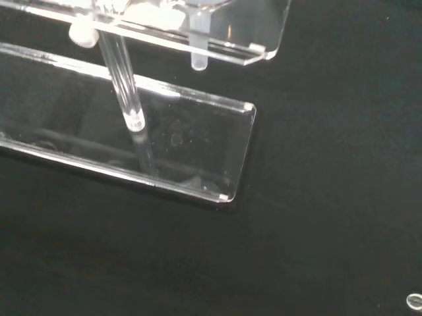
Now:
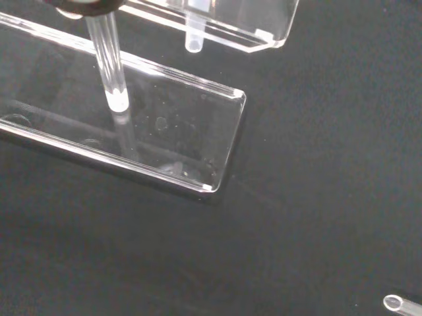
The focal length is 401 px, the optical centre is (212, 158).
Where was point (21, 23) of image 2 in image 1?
[43, 56]
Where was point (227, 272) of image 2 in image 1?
[248, 278]
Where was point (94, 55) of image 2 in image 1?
[111, 80]
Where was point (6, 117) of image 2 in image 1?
[34, 144]
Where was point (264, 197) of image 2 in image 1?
[279, 203]
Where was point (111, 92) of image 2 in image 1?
[128, 113]
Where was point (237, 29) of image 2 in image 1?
[234, 45]
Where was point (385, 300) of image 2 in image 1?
[408, 299]
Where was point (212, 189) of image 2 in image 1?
[228, 199]
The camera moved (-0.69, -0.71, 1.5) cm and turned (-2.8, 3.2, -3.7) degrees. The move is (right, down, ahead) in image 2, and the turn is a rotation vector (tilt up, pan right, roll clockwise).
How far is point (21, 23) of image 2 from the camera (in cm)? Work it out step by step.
Same point in image 1: (43, 56)
Lens distortion: small
Corrected for the turn = (43, 56) rotated by (2.8, -3.2, 3.7) degrees = (21, 20)
Shift in y = 20 - 23 = -3 px, too small to triangulate
Depth by eye ~ 35.5 cm
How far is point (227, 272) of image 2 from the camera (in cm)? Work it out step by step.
Same point in image 1: (248, 278)
Lens distortion: small
Corrected for the turn = (248, 278) rotated by (2.8, -3.2, 3.7) degrees = (218, 258)
Shift in y = 258 - 272 = -14 px
Pixels from centre = 258 - 158 = 100 px
Depth = (focal length * move down - pixels from centre * move ahead) / shift = (401 * (-0.71) - 100 * 1.5) / (-14) = (-284.71 - 150) / (-14) = -434.71 / (-14) = 31.1 cm
